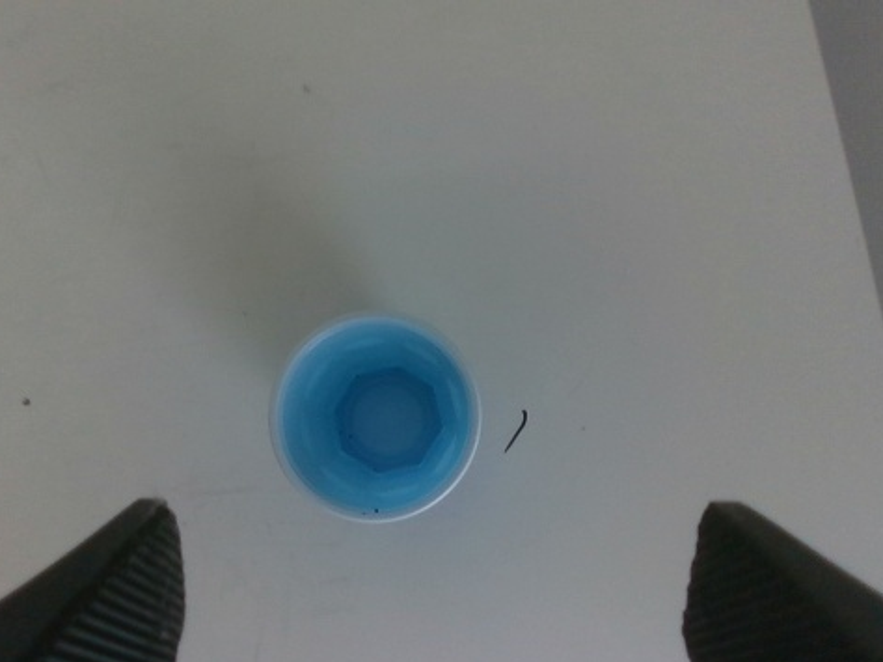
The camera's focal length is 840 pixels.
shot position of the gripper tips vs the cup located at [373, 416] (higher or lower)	Lower.
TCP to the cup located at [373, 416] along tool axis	9 inches.
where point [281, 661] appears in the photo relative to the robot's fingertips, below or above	Below.
